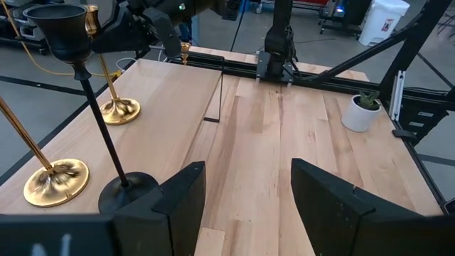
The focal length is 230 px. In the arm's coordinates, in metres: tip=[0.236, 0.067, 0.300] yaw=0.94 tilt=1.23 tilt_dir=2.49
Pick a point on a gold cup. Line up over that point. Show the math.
Gold cup: pixel (57, 182)
Spot straight below the gripper: below the picture
Offset right in the picture ≈ -0.205 m
Offset up in the picture ≈ 0.096 m
Picture right, in the arm's axes = (cos(yaw), sin(yaw)) = (cos(0.94), sin(0.94)) = (0.590, 0.808)
Picture up, in the arm's axes = (-sin(yaw), cos(yaw)) = (-0.808, 0.590)
Move = offset right · picture right + offset up · picture up = -0.205 · (0.590, 0.808) + 0.096 · (-0.808, 0.590) = (-0.199, -0.109) m
Goal = tip + move = (0.236, 0.067) + (-0.199, -0.109) = (0.037, -0.042) m
Distance to move = √((-0.199)² + (-0.109)²) = 0.227 m
Lined up to begin with (within 0.02 m)? 0.227 ≥ 0.02, so no
